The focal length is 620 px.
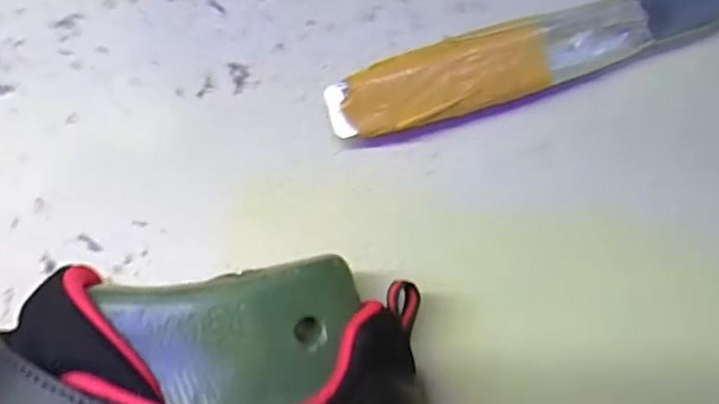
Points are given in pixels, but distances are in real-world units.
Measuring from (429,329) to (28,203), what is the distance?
171mm

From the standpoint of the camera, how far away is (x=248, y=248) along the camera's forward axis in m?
0.248

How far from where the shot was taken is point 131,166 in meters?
0.259

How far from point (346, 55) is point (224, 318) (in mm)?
122

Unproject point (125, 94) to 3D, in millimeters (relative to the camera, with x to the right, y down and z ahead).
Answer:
(-97, -45, 262)

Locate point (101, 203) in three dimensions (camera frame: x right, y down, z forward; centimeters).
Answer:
(-10.5, 0.1, 25.7)

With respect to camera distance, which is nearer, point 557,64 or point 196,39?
point 557,64

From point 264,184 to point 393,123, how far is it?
5.9 cm

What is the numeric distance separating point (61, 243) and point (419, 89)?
0.157 m

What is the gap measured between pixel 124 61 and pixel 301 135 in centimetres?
8.2

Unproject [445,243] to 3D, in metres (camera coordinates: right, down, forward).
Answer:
(0.035, 0.017, 0.247)

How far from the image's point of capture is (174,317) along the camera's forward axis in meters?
0.187

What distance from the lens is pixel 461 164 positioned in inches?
9.67

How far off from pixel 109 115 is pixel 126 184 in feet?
0.100

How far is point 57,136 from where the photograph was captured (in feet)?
0.863

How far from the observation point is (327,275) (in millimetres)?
205

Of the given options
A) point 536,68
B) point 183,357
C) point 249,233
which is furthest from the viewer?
point 249,233

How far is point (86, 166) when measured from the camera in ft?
0.856

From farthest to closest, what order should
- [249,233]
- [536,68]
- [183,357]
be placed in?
1. [249,233]
2. [536,68]
3. [183,357]

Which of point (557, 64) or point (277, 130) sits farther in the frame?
point (277, 130)

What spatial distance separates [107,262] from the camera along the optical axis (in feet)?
0.830

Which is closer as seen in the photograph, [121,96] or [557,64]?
[557,64]

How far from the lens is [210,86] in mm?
260
